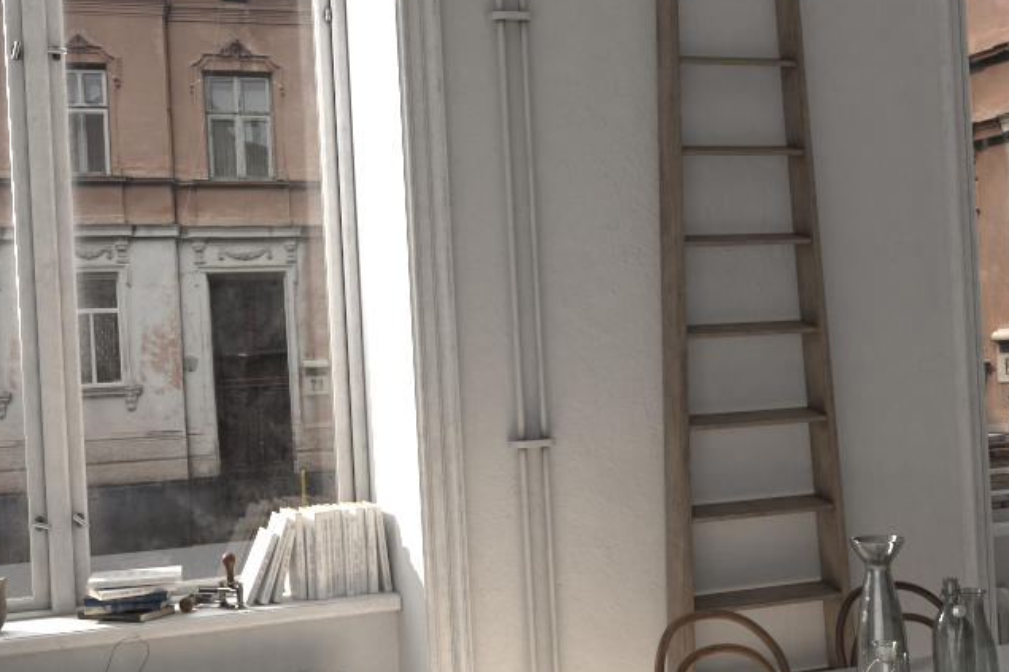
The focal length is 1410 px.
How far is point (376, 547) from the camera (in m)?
4.04
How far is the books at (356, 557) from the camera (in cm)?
404.0
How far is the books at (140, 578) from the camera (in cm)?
382.9
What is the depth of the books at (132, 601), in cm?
381.3
